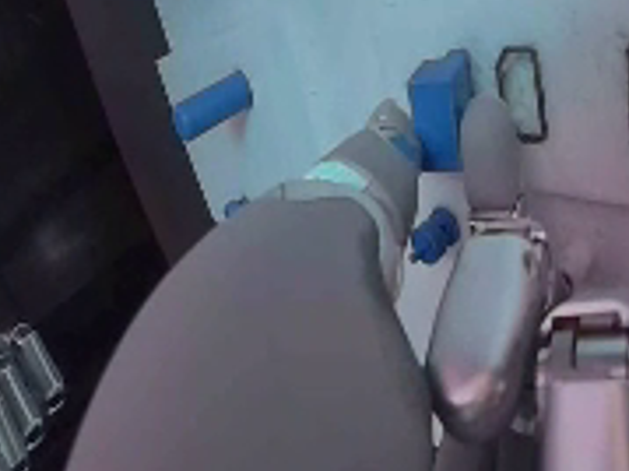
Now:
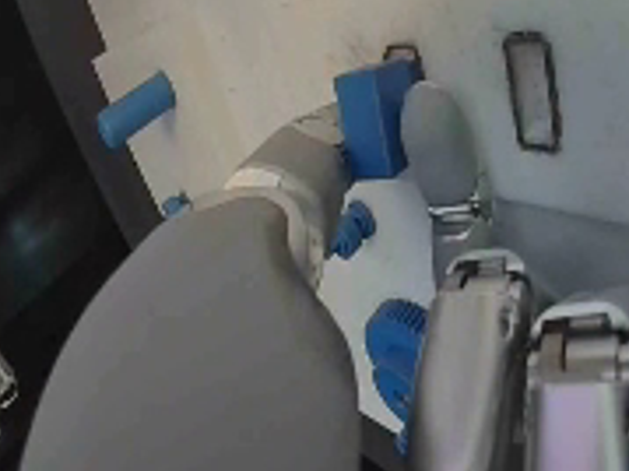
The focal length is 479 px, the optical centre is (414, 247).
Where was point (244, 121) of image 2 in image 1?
[321, 124]
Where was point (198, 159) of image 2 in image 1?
[266, 161]
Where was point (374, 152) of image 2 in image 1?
moved
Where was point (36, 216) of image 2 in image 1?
[67, 225]
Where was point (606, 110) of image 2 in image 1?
out of view
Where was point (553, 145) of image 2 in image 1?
out of view
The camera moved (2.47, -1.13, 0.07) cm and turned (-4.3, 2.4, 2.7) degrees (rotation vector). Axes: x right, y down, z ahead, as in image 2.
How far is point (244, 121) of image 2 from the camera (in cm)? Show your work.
Same point in image 1: (321, 124)
Lens distortion: too large to triangulate
Depth ≈ 20.2 cm
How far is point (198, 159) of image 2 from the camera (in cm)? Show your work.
Same point in image 1: (266, 161)
Lens distortion: too large to triangulate
Depth ≈ 22.9 cm
